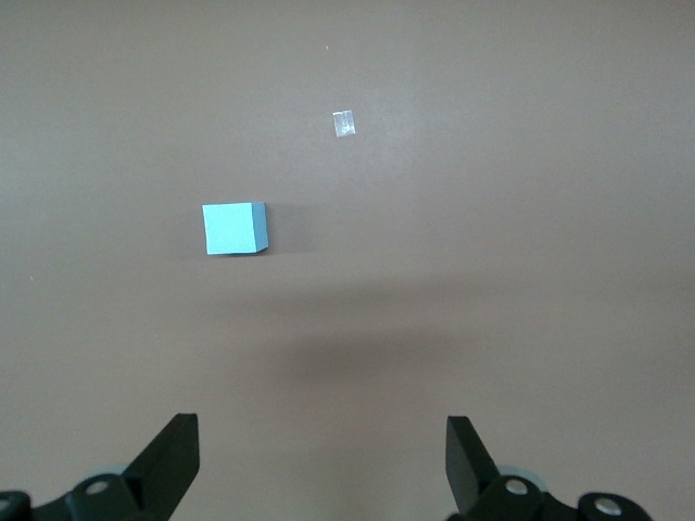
1. Work out how far the spot at pixel x=447, y=188 is from the camera's viewpoint. Use millimeters.
541 mm.
2. So how far away from us is the spot at pixel x=97, y=430 in this picture, in millimeters?
616 mm.
3. How far from the camera would you say the spot at pixel x=357, y=290 is, in millimeters?
567 mm.
4. Does the spot at pixel x=118, y=435 appear closer to the camera than the spot at pixel x=37, y=43 in this picture? Return a boolean.
False
5. How far away does the spot at pixel x=83, y=167 sit from the point where this was shot, in millimeters?
551 mm.
6. From the camera's point of view, is the spot at pixel x=630, y=109 more than 900 mm away? Return a boolean.
False
